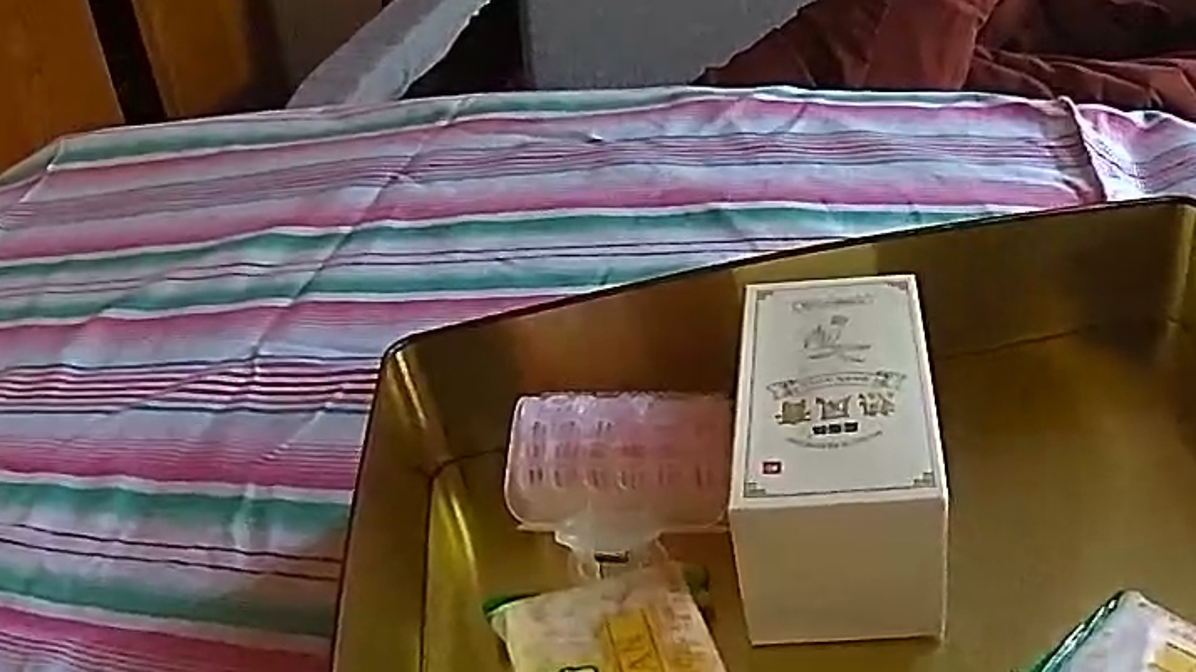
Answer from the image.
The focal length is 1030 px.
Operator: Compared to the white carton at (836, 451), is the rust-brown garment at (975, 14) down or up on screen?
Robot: Up.
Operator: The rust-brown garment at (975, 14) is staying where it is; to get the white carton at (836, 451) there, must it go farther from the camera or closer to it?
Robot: Farther.
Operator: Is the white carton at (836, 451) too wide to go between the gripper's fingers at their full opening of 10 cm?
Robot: Nope.
